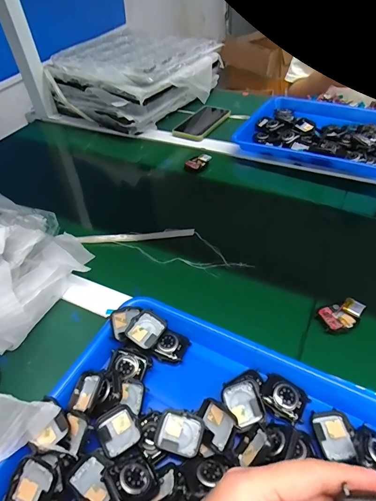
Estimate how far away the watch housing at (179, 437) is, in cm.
32.4
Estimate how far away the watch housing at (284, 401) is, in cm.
34.2
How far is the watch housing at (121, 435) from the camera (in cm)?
32.7
